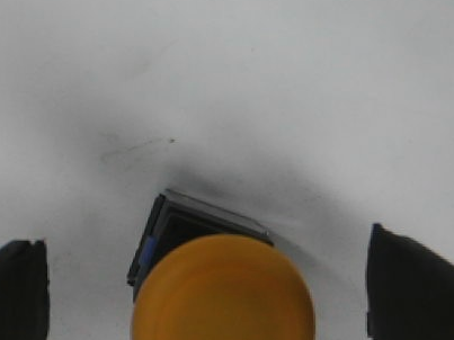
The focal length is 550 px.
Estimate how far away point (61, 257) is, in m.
0.183
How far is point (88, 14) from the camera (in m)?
0.181
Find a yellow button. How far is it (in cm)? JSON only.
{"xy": [222, 324], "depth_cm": 11.4}
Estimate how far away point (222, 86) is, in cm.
18.6
